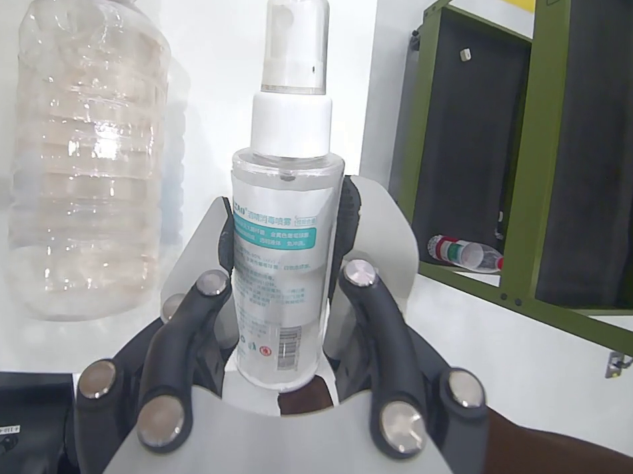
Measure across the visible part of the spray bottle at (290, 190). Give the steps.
Real size ~ 3.5 cm
Opposite edges: (233, 183), (338, 197)
Apparent size = sqrt((338 - 233)**2 + (197 - 183)**2) = 106 px
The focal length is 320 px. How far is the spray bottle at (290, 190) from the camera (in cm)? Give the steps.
Distance = focal length * real size / apparent size = 320 * 3.5 / 106 = 10.6 cm
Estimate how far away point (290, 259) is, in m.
0.105
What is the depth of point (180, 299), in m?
0.086
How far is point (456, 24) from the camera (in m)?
0.785
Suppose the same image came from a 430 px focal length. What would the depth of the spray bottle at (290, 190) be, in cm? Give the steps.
Distance = focal length * real size / apparent size = 430 * 3.5 / 106 = 14.2 cm
